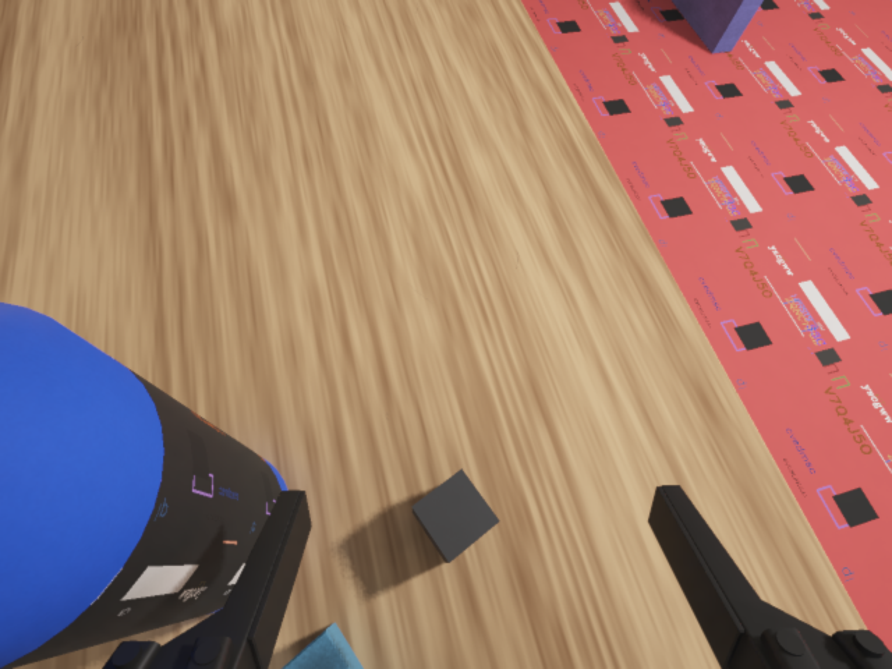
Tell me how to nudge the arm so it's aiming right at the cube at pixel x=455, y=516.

left 6 millimetres / down 51 millimetres

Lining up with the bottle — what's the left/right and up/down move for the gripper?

left 71 millimetres / up 36 millimetres

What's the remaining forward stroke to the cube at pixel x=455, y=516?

44 millimetres

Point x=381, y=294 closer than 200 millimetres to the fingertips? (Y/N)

Y

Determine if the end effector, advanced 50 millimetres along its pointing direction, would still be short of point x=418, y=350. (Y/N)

Y

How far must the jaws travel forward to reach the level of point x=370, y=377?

113 millimetres

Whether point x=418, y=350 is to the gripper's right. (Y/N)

N

